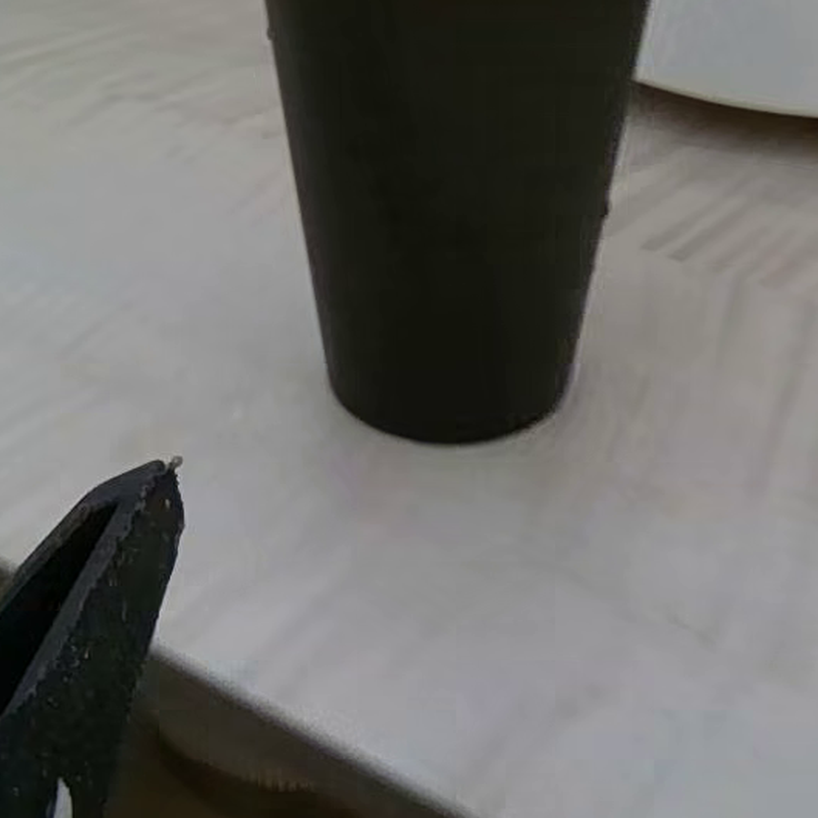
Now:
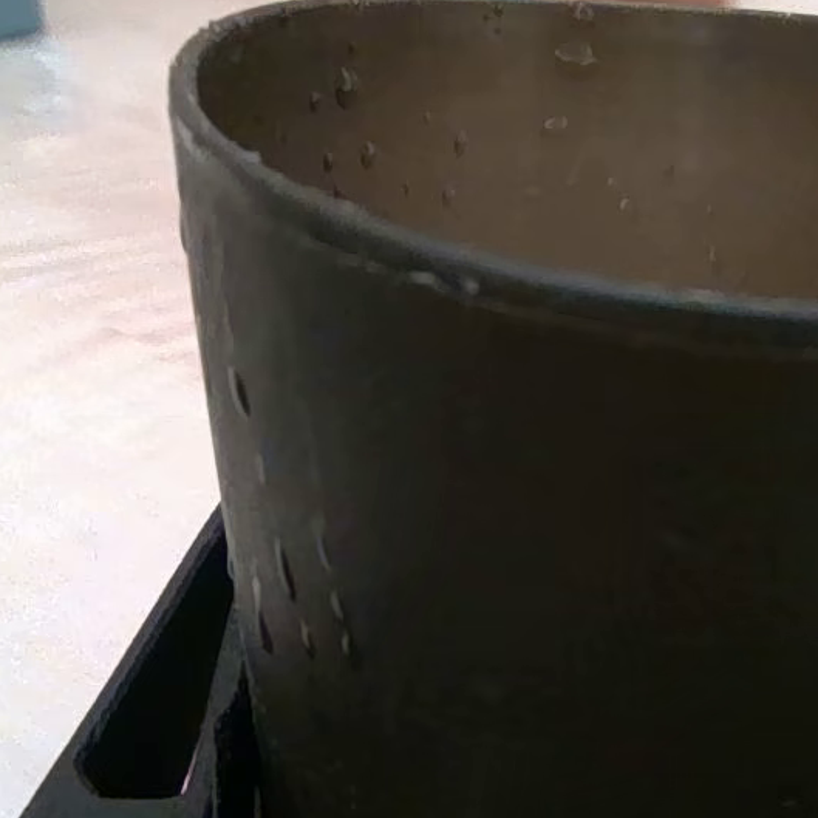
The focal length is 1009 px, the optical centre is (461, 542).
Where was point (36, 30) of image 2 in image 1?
out of view
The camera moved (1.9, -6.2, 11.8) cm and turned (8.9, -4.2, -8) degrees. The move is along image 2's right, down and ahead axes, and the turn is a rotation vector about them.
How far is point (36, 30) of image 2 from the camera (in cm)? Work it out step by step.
In image 1: out of view, so can't triangulate
Depth by eye ≈ 60.1 cm
